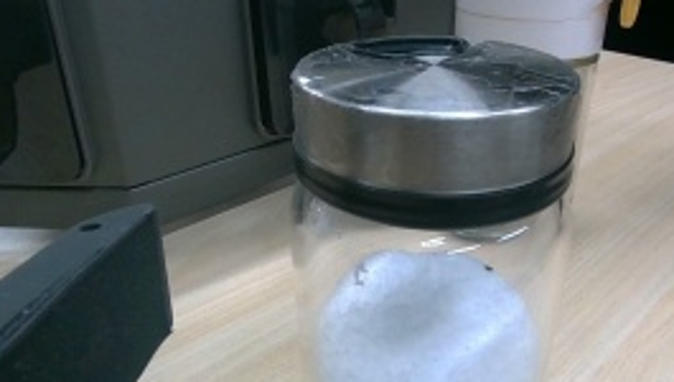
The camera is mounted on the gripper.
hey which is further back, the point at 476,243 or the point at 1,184 The point at 1,184
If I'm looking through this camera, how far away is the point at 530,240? 7.3 cm
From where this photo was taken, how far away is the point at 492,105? 6.5 cm
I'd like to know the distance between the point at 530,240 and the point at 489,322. 1.3 cm
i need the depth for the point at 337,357 8.4 cm
